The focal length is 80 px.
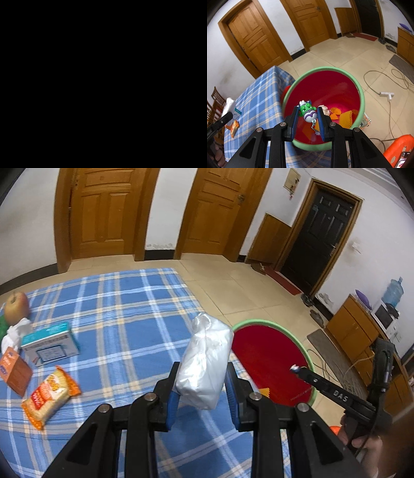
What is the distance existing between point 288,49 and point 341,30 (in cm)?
150.2

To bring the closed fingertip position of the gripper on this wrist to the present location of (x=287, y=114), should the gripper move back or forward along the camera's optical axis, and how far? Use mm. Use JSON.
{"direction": "forward", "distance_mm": 121}

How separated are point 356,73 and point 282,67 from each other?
1454mm

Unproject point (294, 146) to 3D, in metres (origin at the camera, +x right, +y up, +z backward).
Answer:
(-0.031, -0.125, -0.139)

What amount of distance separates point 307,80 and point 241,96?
454mm

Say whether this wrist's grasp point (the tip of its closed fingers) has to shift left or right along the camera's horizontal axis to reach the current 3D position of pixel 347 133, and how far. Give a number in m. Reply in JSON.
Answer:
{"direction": "right", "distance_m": 0.038}

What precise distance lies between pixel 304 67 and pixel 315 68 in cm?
110.9

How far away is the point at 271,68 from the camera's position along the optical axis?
412 mm

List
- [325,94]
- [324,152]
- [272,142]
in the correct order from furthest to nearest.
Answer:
1. [325,94]
2. [324,152]
3. [272,142]

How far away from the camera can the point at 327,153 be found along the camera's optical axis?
0.190 metres

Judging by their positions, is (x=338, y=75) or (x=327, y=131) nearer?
(x=327, y=131)

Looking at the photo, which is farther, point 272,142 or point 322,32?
point 322,32

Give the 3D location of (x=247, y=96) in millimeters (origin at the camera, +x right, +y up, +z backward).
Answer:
(-333, -43, -337)

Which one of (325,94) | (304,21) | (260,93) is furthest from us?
(304,21)

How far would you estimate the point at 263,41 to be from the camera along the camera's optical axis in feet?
4.373

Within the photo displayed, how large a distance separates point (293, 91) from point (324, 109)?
0.187m

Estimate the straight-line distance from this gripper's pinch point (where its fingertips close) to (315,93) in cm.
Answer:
21.2

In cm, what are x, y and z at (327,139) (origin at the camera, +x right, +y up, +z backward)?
(1.8, -5.0, -6.5)

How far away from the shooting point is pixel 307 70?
1.245 m

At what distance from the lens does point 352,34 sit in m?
1.625

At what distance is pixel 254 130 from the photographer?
0.578ft

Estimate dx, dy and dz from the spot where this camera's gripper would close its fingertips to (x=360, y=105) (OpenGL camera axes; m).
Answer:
(0.106, 0.002, -0.008)

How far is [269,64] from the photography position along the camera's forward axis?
5.703 feet

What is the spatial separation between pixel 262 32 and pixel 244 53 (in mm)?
644

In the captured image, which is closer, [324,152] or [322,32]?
[324,152]

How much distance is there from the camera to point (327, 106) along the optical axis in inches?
15.85

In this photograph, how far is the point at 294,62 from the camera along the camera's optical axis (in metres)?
1.628
